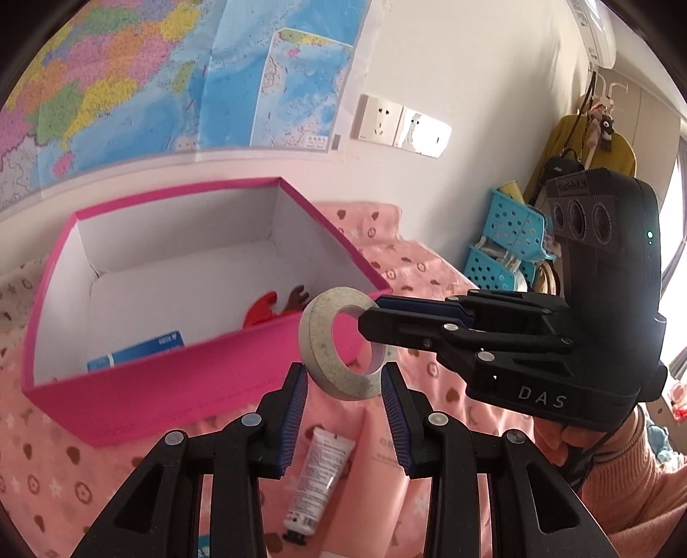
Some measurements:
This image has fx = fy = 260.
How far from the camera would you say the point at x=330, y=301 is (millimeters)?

Approximately 125mm.

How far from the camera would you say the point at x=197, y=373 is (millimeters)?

Approximately 142mm.

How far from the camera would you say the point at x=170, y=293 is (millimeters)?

Approximately 268mm.

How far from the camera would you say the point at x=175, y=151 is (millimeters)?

Approximately 245mm.

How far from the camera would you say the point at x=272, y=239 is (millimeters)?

Approximately 386mm.

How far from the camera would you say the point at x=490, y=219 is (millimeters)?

Approximately 760mm.

